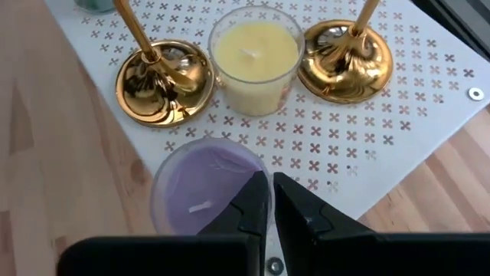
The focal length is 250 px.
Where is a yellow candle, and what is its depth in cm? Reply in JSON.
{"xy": [256, 50], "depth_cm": 13.6}
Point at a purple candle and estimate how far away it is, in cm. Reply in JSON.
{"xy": [204, 172], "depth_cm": 11.4}
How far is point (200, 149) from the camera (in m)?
0.118
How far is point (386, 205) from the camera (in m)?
0.283
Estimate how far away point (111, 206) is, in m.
0.297
